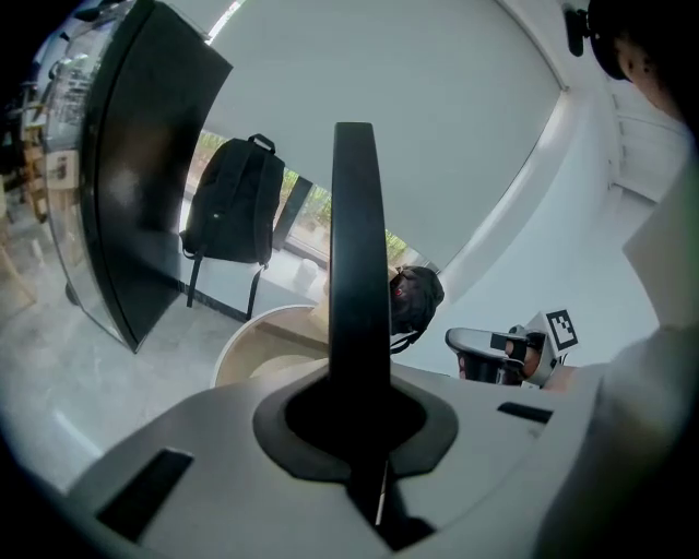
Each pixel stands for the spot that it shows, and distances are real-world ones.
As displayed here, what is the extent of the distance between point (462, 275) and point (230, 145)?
1.313 metres

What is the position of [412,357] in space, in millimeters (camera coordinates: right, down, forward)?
(485, 619, 1160)

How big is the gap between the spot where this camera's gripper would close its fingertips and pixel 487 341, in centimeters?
18.2

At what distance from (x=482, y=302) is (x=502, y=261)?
0.296 metres

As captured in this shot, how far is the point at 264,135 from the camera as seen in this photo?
556 mm

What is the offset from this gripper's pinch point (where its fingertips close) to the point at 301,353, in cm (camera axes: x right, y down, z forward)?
(-15.8, 18.8, 37.9)

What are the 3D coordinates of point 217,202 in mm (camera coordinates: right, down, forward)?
(-499, -286, 501)

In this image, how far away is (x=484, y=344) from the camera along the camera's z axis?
16.8cm

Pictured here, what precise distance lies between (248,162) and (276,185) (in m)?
0.152

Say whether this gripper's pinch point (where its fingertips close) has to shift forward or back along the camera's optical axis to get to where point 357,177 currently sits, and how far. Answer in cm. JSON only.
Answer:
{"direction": "back", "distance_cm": 3.0}

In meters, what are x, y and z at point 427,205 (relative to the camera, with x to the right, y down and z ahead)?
(0.409, -0.376, 0.780)

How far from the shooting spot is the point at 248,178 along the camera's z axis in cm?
54.8

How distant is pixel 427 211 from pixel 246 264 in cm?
93.6

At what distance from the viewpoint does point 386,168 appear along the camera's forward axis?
68.1 cm

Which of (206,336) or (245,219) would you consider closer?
(245,219)

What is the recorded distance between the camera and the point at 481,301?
86.8 centimetres

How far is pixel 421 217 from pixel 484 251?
43.8cm

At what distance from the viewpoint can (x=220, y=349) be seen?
26.74 inches

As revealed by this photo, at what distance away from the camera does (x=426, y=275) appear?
2.578ft

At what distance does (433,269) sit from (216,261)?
1.231m

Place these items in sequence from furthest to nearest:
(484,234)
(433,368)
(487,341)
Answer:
(433,368) > (484,234) > (487,341)

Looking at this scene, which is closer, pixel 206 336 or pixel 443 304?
pixel 206 336

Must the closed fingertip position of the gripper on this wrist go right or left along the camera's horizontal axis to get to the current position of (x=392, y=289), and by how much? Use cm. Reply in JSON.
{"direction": "right", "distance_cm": 21.5}

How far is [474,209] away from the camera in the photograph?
792 mm

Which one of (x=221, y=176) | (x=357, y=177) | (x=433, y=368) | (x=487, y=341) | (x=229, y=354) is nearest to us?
(x=357, y=177)

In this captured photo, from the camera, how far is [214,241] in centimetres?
54.6

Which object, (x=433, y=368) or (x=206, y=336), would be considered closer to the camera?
(x=206, y=336)
